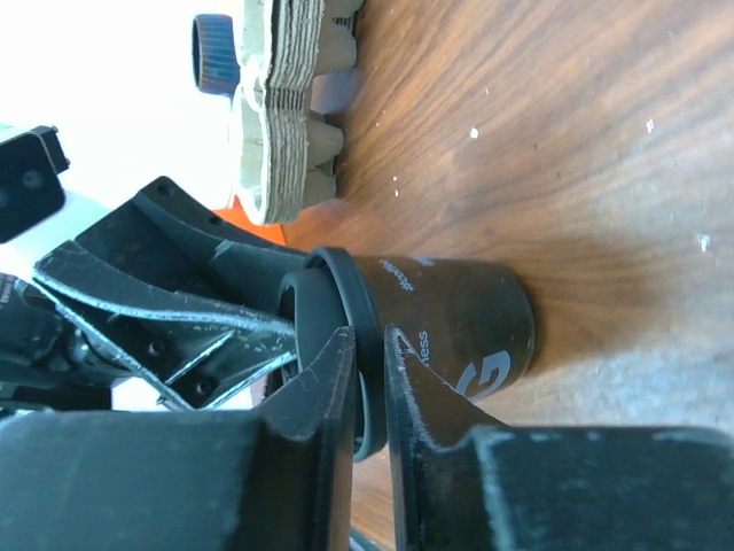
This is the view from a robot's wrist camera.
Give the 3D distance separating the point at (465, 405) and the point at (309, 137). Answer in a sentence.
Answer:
The vector from the point at (465, 405) to the point at (309, 137) has a length of 299 millimetres.
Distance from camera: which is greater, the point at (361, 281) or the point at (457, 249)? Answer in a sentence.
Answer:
Given the point at (361, 281) and the point at (457, 249), the farther one from the lens is the point at (457, 249).
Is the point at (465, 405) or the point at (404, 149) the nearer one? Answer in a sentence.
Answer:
For the point at (465, 405) versus the point at (404, 149), closer to the camera is the point at (465, 405).
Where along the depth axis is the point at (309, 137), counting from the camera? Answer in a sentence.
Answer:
The point at (309, 137) has a depth from the camera of 344 millimetres.
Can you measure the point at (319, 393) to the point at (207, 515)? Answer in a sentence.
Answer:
In the real scene, the point at (319, 393) and the point at (207, 515) are separated by 57 millimetres, point to point.
